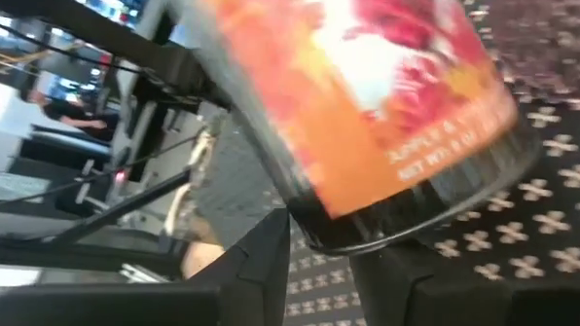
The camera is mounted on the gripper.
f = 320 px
What distance is the spot at 358,65 from the camera at? Roughly is fine.
7 centimetres.
Between the orange label at 362,94 and the spot at 166,122, which is further from where the shot was taken?
The spot at 166,122.
Tell me how far into the scene the spot at 551,239 sits, measured from the camera. Roughly is fine.
9 centimetres.
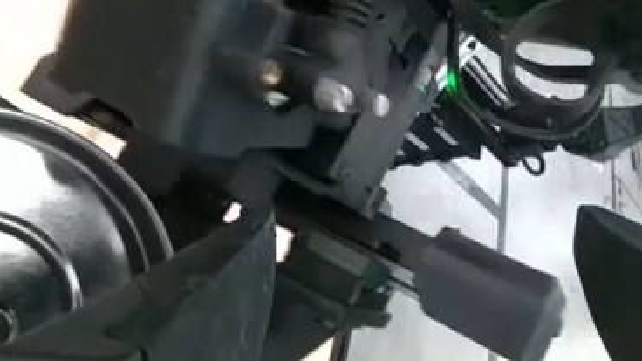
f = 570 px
What distance is the spot at 208,150 from the camera at? Roughly is fine.
11 centimetres.
Between the spot at 318,180 and the spot at 175,140, which is further from where the shot was taken?
The spot at 318,180.
Tell me how far into the scene the spot at 335,96 sits, measured from the camera. Roughly is fine.
11 centimetres.
